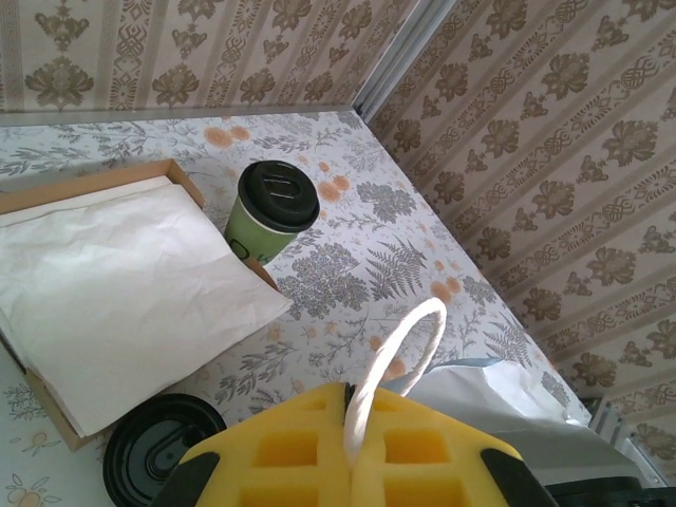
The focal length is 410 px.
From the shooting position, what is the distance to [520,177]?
0.722 metres

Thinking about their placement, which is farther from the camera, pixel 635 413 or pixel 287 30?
pixel 635 413

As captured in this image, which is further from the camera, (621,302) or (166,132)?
(621,302)

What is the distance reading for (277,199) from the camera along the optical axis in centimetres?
40.6

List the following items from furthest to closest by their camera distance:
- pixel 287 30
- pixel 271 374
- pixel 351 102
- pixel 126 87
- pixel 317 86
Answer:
pixel 351 102 > pixel 317 86 > pixel 287 30 > pixel 126 87 > pixel 271 374

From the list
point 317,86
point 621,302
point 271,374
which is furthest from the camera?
point 317,86

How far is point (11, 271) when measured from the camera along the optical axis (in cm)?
32.4

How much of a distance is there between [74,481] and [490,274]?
71.8 cm

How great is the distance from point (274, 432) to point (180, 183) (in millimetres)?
439

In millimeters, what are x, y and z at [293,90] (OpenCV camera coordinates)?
(-87, -293, 733)

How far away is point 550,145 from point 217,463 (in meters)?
0.743

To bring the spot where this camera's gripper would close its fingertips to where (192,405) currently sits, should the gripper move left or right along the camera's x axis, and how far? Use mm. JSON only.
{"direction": "left", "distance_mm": 126}

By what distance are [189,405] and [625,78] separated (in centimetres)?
70.0

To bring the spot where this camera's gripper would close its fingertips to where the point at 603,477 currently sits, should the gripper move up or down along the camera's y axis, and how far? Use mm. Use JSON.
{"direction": "down", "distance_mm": 66}

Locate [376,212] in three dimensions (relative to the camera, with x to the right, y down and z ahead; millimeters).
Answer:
(58, -69, 685)

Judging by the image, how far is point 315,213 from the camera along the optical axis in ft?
1.429

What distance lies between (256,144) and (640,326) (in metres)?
0.674

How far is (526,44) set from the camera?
2.168 feet

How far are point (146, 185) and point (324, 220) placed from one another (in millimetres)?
252

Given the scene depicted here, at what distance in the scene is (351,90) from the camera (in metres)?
0.842

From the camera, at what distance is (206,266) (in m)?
0.415

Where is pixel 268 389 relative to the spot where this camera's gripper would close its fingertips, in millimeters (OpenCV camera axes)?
(-77, 105, 330)

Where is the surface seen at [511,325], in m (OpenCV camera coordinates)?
(0.292, 0.123, 0.703)

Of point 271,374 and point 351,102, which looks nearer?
point 271,374

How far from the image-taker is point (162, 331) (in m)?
0.353

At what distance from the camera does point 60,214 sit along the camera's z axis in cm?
37.1

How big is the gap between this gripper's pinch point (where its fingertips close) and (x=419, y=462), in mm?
25
